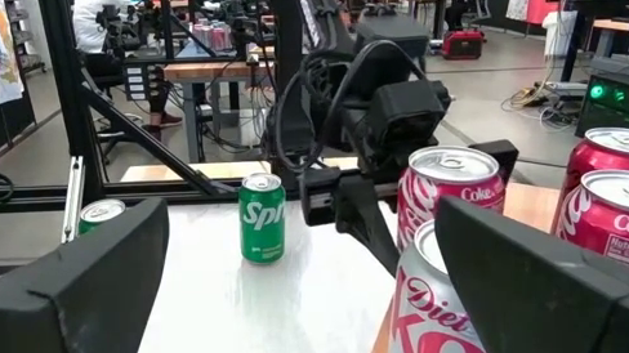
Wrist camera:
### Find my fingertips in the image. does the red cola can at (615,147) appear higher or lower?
higher

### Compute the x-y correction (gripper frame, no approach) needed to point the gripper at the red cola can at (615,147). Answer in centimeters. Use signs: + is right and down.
[+22.8, +3.9]

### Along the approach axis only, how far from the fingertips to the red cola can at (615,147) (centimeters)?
17.0

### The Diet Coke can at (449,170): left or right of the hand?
right

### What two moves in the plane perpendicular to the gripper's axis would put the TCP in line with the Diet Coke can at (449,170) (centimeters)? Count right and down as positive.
[+10.7, +4.8]

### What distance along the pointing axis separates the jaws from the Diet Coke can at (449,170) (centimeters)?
15.1

